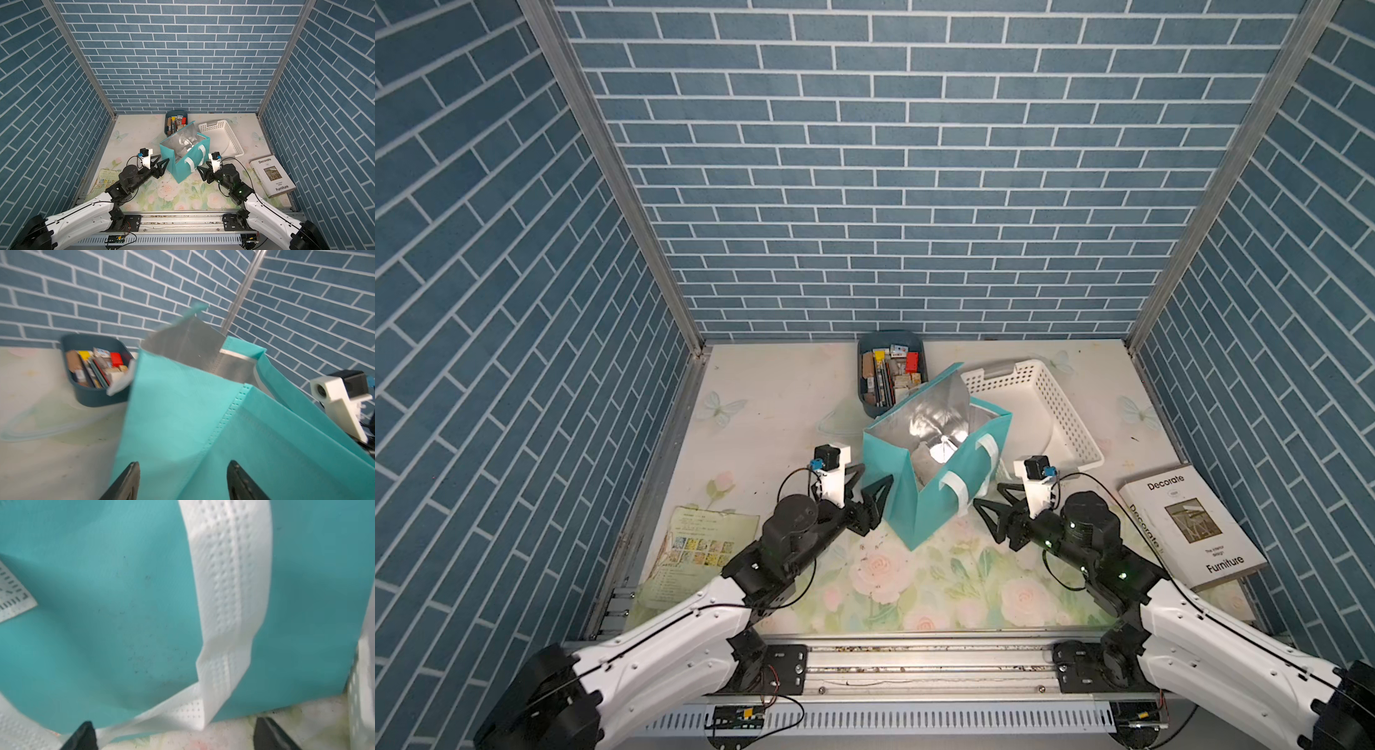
Input: wrist camera: gripper needs up or down to point at the white strap handle @ 228,532? Use a full sentence.
Output: Going by the hand-eye camera, the hand must shift toward the white strap handle @ 228,532 up.
Input: Left/right offset of the white strap handle @ 228,532 with respect to the end effector? Use a full sentence.
Output: For the fingers to line up with the white strap handle @ 228,532, the hand should shift 16 mm to the right.
Input: In gripper-forward terms, how far away is the white strap handle @ 228,532 from the tips? Use a full sentence.
Output: To be level with the white strap handle @ 228,532, the gripper must still advance 6 mm.
